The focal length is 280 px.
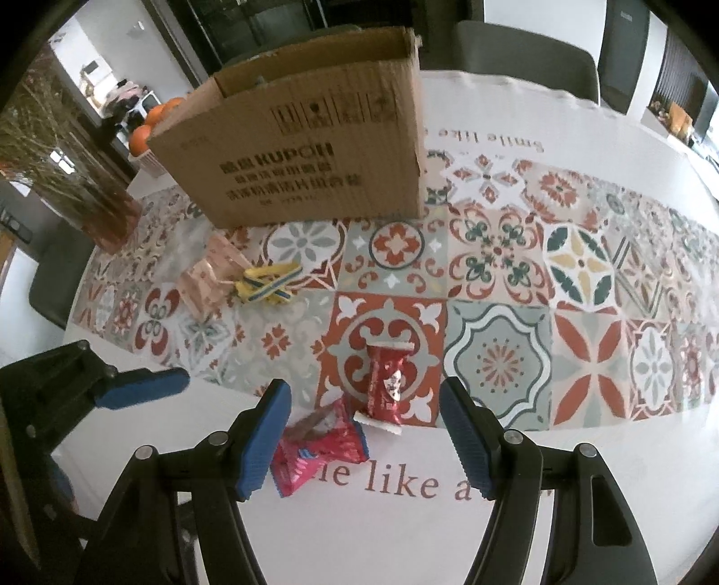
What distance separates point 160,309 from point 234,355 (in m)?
0.146

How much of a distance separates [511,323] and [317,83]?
0.218m

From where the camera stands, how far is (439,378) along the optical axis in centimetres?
19.5

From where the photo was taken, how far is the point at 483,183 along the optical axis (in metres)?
0.251

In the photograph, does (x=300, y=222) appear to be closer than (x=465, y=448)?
No

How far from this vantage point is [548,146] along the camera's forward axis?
0.260 meters

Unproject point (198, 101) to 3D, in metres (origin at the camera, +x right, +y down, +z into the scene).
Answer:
(-0.182, -0.229, 0.199)

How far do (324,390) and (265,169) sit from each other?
0.602 ft

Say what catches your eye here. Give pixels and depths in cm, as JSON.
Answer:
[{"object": "yellow-blue wrapper", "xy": [269, 281], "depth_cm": 23.0}, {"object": "pinkish wrapper", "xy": [207, 279], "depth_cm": 23.1}, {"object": "round table", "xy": [419, 541], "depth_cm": 15.1}, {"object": "cardboard box", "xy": [314, 148], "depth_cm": 17.4}]

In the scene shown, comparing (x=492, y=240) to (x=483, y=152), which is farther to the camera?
(x=483, y=152)

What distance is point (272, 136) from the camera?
0.163m

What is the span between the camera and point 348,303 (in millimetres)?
229

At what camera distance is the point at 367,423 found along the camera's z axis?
0.179 m

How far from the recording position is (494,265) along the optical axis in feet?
0.713

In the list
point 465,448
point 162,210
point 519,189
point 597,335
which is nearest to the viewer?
point 465,448

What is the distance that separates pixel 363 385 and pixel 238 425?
130 mm

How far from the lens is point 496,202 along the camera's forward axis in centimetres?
24.0

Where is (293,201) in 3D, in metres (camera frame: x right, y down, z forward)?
(-0.064, -0.099, 0.234)
